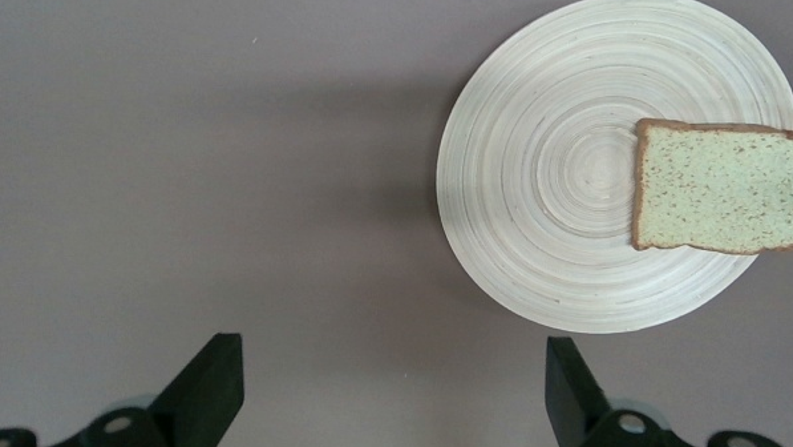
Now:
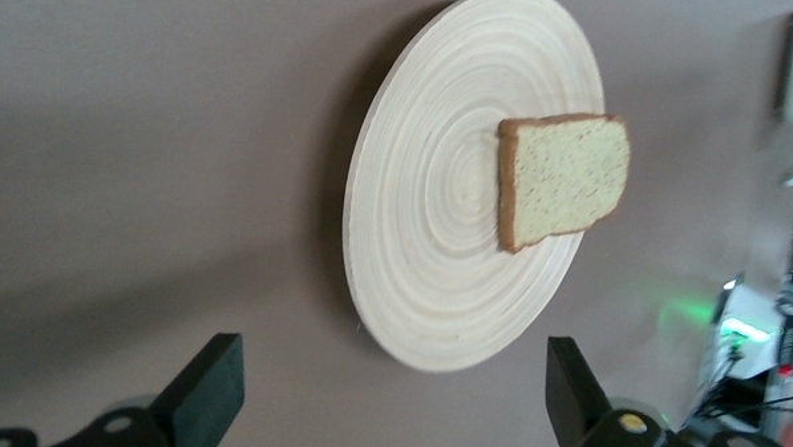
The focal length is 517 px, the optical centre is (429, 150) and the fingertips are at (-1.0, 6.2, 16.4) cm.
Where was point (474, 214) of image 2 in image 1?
[600, 201]
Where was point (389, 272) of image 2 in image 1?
[488, 221]
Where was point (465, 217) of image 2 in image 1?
[588, 201]
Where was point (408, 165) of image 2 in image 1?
[515, 141]
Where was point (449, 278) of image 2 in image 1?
[559, 249]
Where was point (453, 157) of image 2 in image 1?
[574, 144]
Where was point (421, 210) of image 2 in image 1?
[532, 182]
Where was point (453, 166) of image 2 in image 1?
[574, 152]
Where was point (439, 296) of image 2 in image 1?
[544, 259]
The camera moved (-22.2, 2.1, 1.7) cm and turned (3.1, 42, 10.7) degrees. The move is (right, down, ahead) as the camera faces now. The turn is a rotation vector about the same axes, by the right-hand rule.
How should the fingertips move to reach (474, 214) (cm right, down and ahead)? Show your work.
Same point in image 1: (600, 201)
Lens distortion: small
Without the rotation = (600, 201) rotated by (-3.1, -42, -10.7) degrees = (214, 236)
Disparity in x = 214 − 474 = -260 px
Pixels from centre = 214 − 429 = -215 px
Depth = (focal length × move right − pixels from centre × move ahead) ÷ disparity = (517 × (-22.2) − (-215) × 1.7) ÷ (-260) = (-11477.4 − (-365.5)) ÷ (-260) = -11111.9 ÷ (-260) = 42.7 cm
Right of the camera = (x − centre x) × depth ÷ focal length = (474 − 429) × 42.7 ÷ 517 = 3.7 cm
Down from the camera = (y − centre y) × depth ÷ focal length = (214 − 150) × 42.7 ÷ 517 = 5.3 cm
From the fingertips = (right, down, depth) − fingertips = (3.7, 5.3, 42.7) − (-1.0, 6.2, 16.4) = (4.7, -0.9, 26.3) cm
Would closing now pinch that exact spot? no
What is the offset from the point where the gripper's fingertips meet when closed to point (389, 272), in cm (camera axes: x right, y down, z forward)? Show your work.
Same point in image 1: (488, 221)
Lens distortion: small
Without the rotation = (488, 221) rotated by (-3.1, -42, -10.7) degrees = (82, 296)
Disparity in x = 82 − 389 = -307 px
Pixels from centre = 82 − 429 = -347 px
Depth = (focal length × move right − pixels from centre × move ahead) ÷ disparity = (517 × (-22.2) − (-347) × 1.7) ÷ (-307) = (-11477.4 − (-589.9)) ÷ (-307) = -10887.5 ÷ (-307) = 35.5 cm
Right of the camera = (x − centre x) × depth ÷ focal length = (389 − 429) × 35.5 ÷ 517 = -2.7 cm
Down from the camera = (y − centre y) × depth ÷ focal length = (272 − 150) × 35.5 ÷ 517 = 8.4 cm
From the fingertips = (right, down, depth) − fingertips = (-2.7, 8.4, 35.5) − (-1.0, 6.2, 16.4) = (-1.7, 2.2, 19.1) cm
Would closing now pinch that exact spot? no
